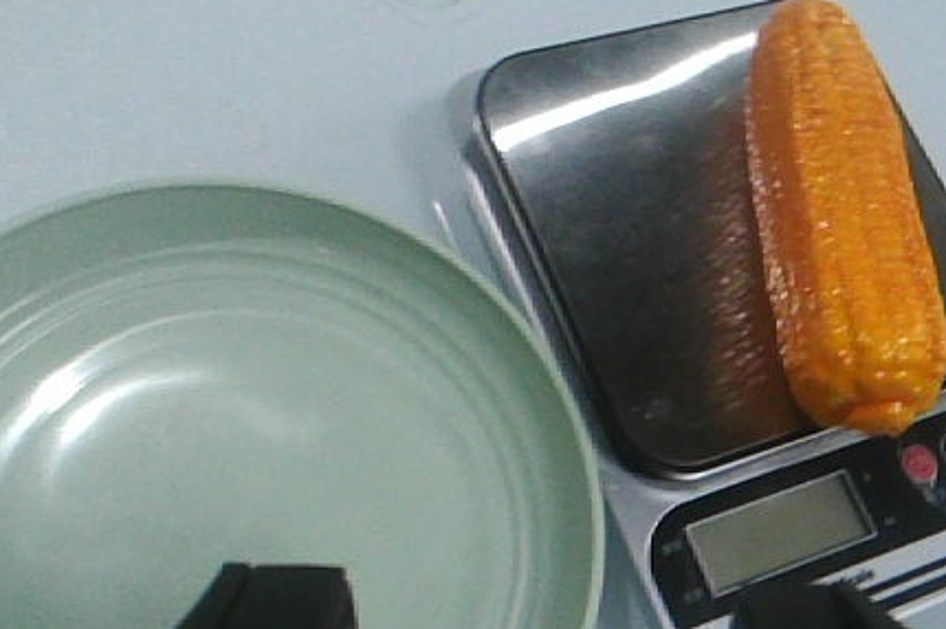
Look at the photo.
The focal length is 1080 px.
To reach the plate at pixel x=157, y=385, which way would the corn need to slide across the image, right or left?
left
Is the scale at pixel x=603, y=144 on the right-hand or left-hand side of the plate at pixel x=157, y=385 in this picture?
right
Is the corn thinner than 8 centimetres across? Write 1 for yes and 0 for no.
1
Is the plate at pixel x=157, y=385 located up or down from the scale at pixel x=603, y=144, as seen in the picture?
down
